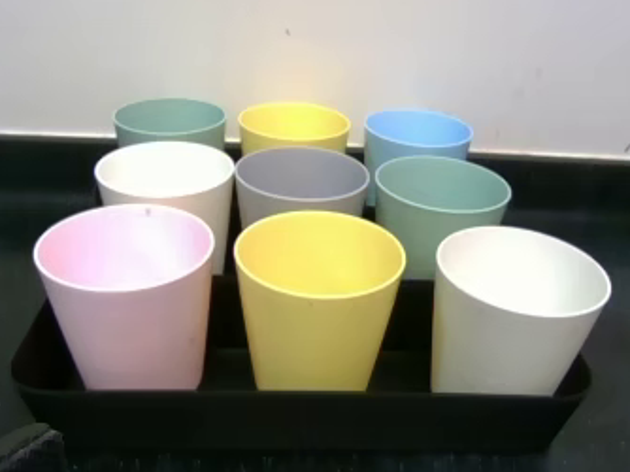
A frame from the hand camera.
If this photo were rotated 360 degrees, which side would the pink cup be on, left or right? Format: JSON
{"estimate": "left"}
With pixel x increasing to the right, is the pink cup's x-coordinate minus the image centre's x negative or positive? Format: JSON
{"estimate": "negative"}
